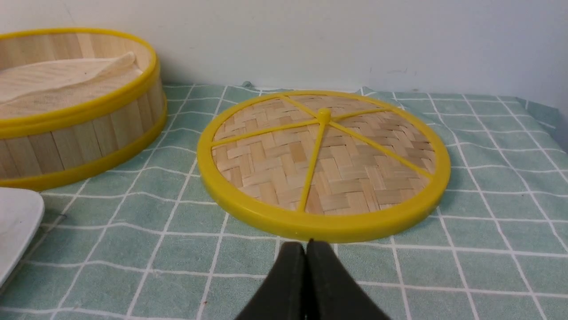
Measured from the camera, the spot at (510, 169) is 418 millimetres away.
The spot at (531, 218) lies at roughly 356 millimetres from the camera.
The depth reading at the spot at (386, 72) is 567 millimetres.
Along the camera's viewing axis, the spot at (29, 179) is 362 millimetres out.
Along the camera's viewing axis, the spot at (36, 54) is 520 millimetres out.
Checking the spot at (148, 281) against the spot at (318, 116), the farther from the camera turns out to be the spot at (318, 116).
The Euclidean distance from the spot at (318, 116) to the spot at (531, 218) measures 223 millimetres.
